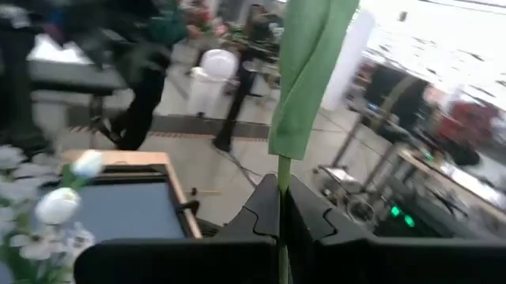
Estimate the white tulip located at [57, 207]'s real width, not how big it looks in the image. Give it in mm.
49

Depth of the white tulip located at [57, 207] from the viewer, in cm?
28.6

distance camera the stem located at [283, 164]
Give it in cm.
9.6

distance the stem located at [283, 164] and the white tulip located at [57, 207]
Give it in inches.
12.2

